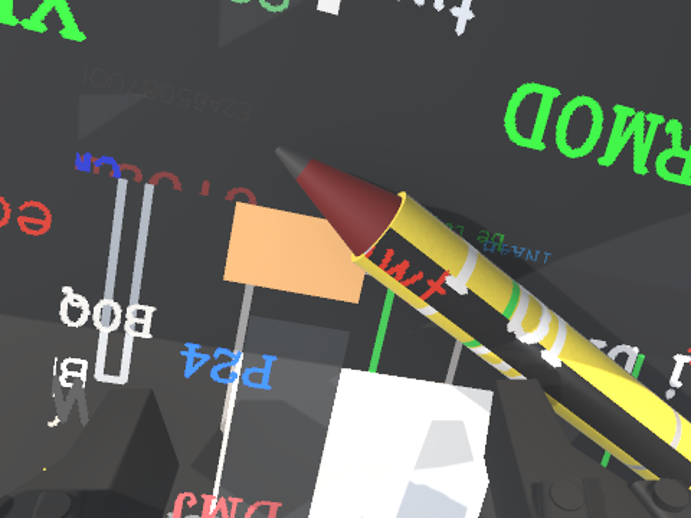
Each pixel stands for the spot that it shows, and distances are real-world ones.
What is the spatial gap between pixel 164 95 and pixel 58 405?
68 mm

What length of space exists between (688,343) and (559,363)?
0.143ft

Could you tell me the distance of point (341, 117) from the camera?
0.108m

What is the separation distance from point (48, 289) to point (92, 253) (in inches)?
0.46

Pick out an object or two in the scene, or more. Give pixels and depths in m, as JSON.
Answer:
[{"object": "marker", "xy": [521, 335], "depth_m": 0.104}]

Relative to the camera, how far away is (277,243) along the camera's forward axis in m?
0.114

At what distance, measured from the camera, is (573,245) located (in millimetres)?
118

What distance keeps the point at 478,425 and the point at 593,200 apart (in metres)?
0.057

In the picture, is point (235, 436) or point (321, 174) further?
point (235, 436)

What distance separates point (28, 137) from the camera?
10.6cm

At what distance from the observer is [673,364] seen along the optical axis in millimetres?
127

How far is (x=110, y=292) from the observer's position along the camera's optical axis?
0.374 feet

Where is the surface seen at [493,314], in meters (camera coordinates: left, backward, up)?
(-0.028, -0.103, -0.010)

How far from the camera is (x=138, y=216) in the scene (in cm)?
11.1

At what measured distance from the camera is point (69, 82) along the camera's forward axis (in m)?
0.104

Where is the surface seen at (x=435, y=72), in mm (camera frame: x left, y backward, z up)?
(-18, -108, 37)

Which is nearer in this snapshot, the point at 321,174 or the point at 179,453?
the point at 321,174
